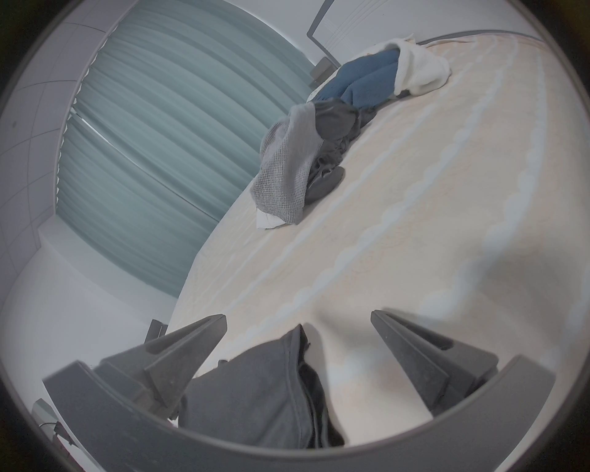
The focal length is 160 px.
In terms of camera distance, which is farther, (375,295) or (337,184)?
(337,184)

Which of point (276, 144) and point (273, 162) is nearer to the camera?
point (273, 162)

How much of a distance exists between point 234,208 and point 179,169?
2.833 feet

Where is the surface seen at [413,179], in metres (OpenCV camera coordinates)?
(0.110, -0.053, 0.122)

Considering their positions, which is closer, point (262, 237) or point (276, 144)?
point (276, 144)

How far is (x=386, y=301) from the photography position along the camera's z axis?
0.307ft

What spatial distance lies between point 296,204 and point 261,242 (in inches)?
4.95

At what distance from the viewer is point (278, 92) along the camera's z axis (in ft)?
3.450

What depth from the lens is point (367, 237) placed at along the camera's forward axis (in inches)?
5.24

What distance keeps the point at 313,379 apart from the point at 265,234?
0.253 metres

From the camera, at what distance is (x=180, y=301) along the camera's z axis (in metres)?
0.800

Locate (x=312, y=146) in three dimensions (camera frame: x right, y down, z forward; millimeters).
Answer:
(27, -133, 217)

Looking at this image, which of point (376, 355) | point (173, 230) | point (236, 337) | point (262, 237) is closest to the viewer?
point (376, 355)

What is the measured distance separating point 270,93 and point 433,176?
1.507m

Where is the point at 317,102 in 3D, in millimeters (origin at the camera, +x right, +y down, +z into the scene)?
(39, -230, 222)

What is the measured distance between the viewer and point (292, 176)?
205mm

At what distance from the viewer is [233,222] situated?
67.8 cm

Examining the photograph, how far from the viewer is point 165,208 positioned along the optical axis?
1.365 meters

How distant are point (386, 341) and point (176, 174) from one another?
1.764 m

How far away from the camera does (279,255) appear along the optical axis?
227 millimetres

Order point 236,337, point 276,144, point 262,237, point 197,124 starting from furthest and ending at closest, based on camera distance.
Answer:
1. point 197,124
2. point 262,237
3. point 276,144
4. point 236,337

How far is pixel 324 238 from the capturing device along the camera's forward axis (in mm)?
176

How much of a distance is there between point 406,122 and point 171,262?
237.2cm
